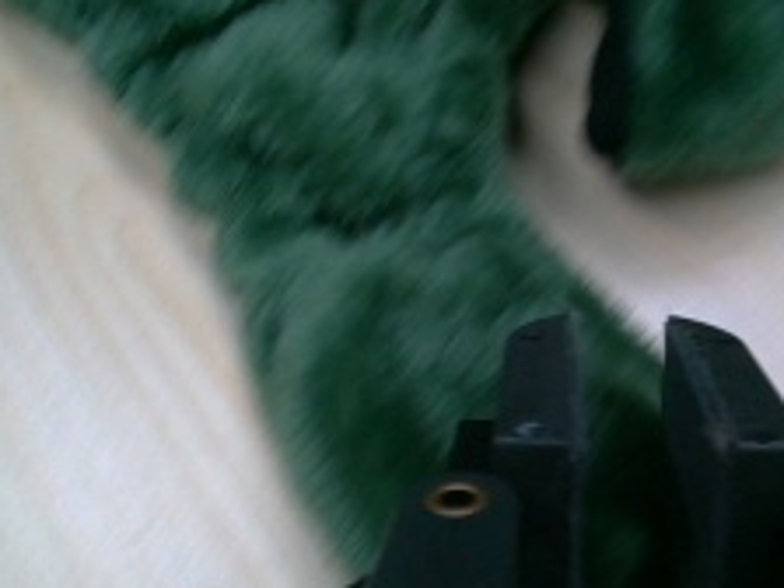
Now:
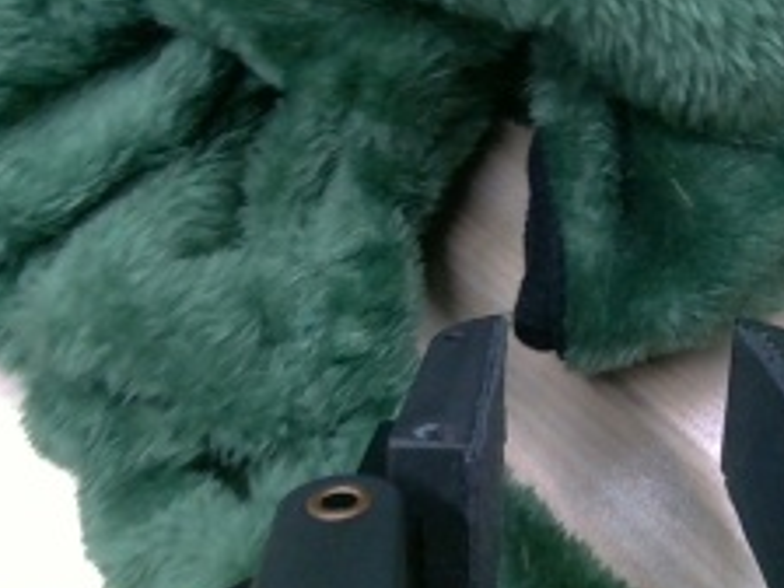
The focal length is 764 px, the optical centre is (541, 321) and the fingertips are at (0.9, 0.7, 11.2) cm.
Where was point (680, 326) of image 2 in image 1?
[713, 138]
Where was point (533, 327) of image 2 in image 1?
[596, 140]
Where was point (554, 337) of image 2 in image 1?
[614, 142]
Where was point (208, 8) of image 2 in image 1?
out of view
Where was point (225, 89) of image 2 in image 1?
out of view
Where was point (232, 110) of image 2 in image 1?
out of view
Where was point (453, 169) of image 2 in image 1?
[537, 13]
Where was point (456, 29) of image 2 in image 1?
out of view
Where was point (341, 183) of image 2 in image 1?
[447, 12]
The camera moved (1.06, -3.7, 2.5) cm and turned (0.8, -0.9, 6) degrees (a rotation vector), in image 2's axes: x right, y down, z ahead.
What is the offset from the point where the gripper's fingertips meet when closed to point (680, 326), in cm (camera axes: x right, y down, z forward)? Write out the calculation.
Same point in image 1: (713, 138)
Lens distortion: small
With the camera's turn undone = (713, 138) rotated by (-0.8, 0.9, -6) degrees = (705, 131)
Parallax in y = 131 - 326 = -195 px
Pixels from centre = 131 - 321 = -190 px
Depth = (focal length * move down - pixels from centre * move ahead) / parallax = (764 * (-3.7) - (-190) * 2.5) / (-195) = (-2826.8 - (-475)) / (-195) = -2351.8 / (-195) = 12.1 cm
Right of the camera = (x - centre x) * depth / focal length = (680 - 541) * 12.1 / 764 = 2.2 cm
Down from the camera = (y - centre y) * depth / focal length = (326 - 321) * 12.1 / 764 = 0.1 cm
Offset = (right, down, depth) - fingertips = (2.2, 0.1, 12.1) - (0.9, 0.7, 11.2) = (1.3, -0.6, 0.9) cm
Between the fingers? maybe
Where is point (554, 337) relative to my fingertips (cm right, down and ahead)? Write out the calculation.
Same point in image 1: (614, 142)
Lens distortion: small
With the camera's turn undone = (614, 142) rotated by (-0.8, 0.9, -6) degrees = (607, 146)
Parallax in y = 146 - 337 = -191 px
Pixels from centre = 146 - 321 = -175 px
Depth = (focal length * move down - pixels from centre * move ahead) / parallax = (764 * (-3.7) - (-175) * 2.5) / (-191) = (-2826.8 - (-437.5)) / (-191) = -2389.3 / (-191) = 12.5 cm
Right of the camera = (x - centre x) * depth / focal length = (554 - 541) * 12.5 / 764 = 0.2 cm
Down from the camera = (y - centre y) * depth / focal length = (337 - 321) * 12.5 / 764 = 0.3 cm
Offset = (right, down, depth) - fingertips = (0.2, 0.3, 12.5) - (0.9, 0.7, 11.2) = (-0.7, -0.4, 1.3) cm
Between the fingers? maybe
